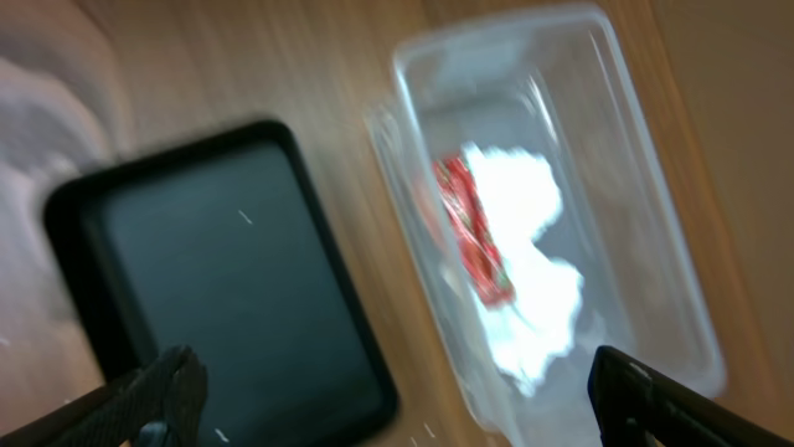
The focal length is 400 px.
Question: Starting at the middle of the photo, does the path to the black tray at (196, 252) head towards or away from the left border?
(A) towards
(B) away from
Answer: (A) towards

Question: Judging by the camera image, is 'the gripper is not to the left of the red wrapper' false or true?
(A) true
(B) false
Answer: (B) false

